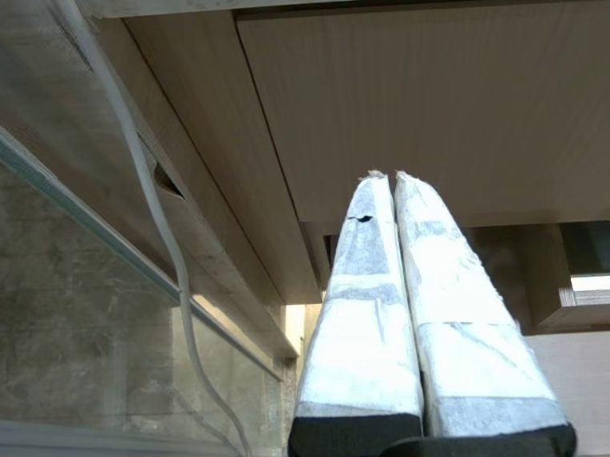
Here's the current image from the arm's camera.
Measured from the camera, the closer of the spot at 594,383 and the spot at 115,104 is the spot at 115,104.
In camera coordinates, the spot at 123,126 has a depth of 25.4 cm.
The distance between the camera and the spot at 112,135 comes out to 28.4 cm.
